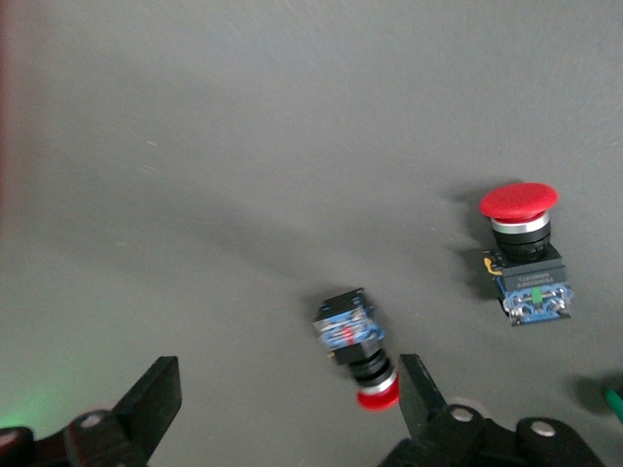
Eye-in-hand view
- gripper approach distance the red-capped button at pixel 516,203 (cm): 4.3
- the red-capped button at pixel 516,203 left-right relation to gripper: right
- Own-frame vertical gripper shift toward the red-capped button at pixel 516,203: up
